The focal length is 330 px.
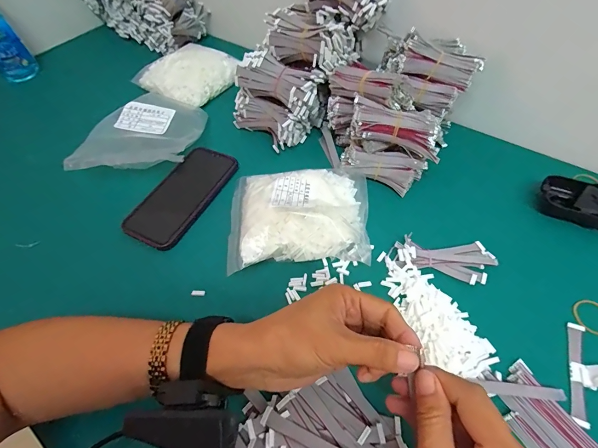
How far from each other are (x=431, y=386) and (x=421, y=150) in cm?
26.4

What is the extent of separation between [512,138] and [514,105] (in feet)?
0.145

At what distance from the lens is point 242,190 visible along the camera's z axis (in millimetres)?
423

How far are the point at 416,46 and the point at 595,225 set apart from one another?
0.288 meters

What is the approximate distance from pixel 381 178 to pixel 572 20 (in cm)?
27.6

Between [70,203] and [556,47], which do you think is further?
[70,203]

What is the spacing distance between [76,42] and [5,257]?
22.41 inches

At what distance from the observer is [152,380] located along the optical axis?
0.238 meters

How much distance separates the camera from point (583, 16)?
0.370 meters

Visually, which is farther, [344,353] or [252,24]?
[252,24]

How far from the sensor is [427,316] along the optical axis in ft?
1.031

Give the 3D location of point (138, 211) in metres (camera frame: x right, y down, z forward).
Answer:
(-0.205, -0.016, 0.415)

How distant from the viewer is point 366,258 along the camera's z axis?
37.2cm

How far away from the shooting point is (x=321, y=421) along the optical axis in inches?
10.34

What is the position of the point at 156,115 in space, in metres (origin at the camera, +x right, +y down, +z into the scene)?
(-0.200, -0.152, 0.457)

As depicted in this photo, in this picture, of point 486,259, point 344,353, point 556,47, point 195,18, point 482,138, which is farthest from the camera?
point 195,18

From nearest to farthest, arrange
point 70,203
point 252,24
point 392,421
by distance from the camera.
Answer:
point 392,421 < point 252,24 < point 70,203

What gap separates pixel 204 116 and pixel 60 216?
59.6cm

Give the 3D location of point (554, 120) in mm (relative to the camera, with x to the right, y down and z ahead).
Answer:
(330, -133, 421)

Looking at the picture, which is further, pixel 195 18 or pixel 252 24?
pixel 252 24

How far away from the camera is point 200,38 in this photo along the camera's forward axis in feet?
2.293

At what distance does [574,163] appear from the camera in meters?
0.423

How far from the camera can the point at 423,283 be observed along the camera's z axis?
1.113 feet
